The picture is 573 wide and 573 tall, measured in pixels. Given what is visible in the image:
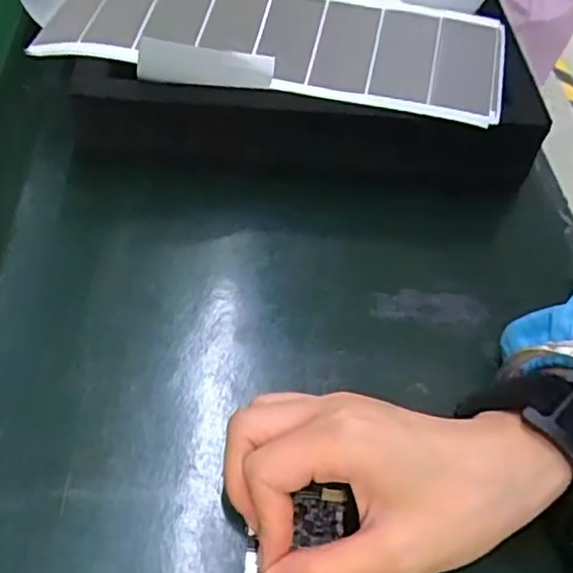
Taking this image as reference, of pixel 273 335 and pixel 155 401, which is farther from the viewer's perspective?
pixel 273 335

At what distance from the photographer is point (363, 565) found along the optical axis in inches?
9.30

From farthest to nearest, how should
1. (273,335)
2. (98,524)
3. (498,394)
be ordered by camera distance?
1. (273,335)
2. (498,394)
3. (98,524)

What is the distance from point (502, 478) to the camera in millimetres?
248

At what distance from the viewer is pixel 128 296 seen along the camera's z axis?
35.1 centimetres

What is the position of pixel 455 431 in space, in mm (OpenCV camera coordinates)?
(67, 58, 262)

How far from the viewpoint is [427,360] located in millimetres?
342

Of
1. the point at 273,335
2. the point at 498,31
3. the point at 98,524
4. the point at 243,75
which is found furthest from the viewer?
the point at 498,31

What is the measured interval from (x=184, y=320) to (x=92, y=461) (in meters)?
0.09

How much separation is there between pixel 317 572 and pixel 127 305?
0.573ft

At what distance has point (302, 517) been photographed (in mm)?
277

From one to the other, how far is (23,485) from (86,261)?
0.14 meters

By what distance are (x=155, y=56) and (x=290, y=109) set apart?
3.42 inches

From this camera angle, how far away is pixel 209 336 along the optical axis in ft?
1.10

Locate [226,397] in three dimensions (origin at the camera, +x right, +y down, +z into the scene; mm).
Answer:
(-30, 55, 315)

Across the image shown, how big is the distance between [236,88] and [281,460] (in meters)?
0.24

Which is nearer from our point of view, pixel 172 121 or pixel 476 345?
pixel 476 345

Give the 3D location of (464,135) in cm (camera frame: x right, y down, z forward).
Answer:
(10.5, -9.0, 40.1)

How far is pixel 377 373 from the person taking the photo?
0.33 m

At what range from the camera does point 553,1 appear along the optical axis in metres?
0.83

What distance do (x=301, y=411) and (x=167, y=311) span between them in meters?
0.12

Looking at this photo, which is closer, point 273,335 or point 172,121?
point 273,335

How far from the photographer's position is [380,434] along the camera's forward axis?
0.803 ft
